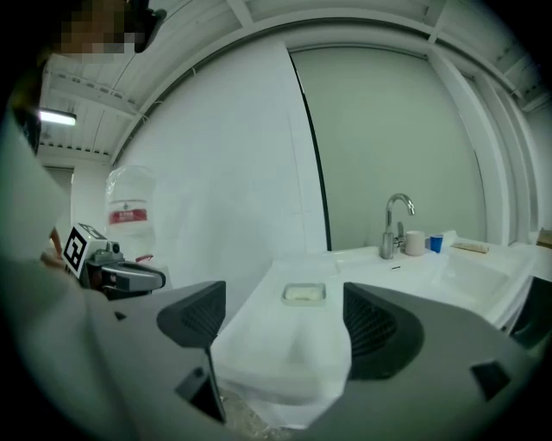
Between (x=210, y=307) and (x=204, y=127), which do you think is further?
(x=204, y=127)

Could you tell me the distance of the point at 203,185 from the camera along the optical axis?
73.8 cm

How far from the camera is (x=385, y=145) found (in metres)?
0.60

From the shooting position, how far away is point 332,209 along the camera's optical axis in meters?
0.70

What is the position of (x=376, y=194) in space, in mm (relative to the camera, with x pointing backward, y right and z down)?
(-632, 563, -141)

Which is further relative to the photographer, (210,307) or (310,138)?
(310,138)

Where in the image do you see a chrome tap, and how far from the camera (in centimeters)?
(387, 245), 44.2 centimeters

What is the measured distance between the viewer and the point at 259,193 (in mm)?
639

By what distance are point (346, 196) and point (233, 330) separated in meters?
0.76

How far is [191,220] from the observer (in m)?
0.79

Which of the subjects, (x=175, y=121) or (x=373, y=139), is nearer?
(x=373, y=139)

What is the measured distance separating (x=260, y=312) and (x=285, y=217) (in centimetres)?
41.0

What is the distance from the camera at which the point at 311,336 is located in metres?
0.20

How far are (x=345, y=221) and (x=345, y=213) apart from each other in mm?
48

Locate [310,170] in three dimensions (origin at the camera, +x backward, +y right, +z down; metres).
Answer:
(-0.568, 0.153, -0.225)

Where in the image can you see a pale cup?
(415,243)

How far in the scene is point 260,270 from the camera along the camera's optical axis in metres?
0.66

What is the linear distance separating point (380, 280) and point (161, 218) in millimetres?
1478

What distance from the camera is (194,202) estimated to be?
0.77 m
